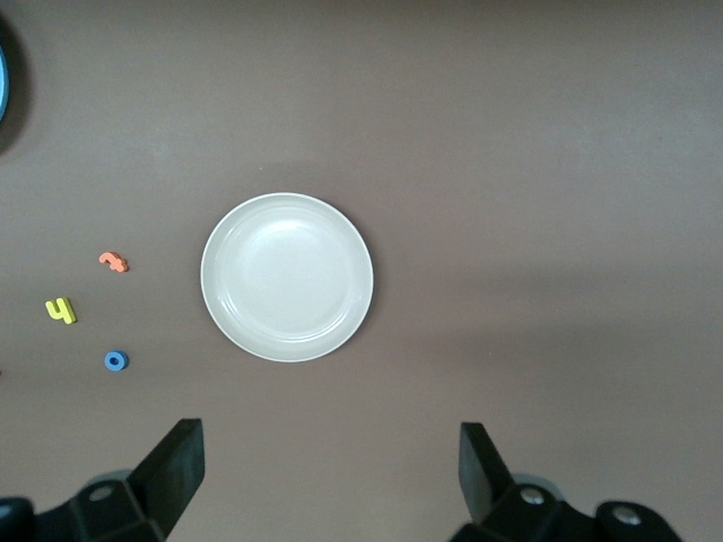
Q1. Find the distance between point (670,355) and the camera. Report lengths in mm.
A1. About 540 mm.

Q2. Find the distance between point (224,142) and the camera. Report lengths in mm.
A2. About 502 mm.

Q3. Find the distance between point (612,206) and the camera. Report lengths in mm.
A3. About 510 mm.

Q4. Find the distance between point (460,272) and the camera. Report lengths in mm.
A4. About 525 mm.

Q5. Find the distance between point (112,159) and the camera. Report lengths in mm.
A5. About 506 mm.

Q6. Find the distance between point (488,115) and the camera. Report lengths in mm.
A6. About 494 mm.

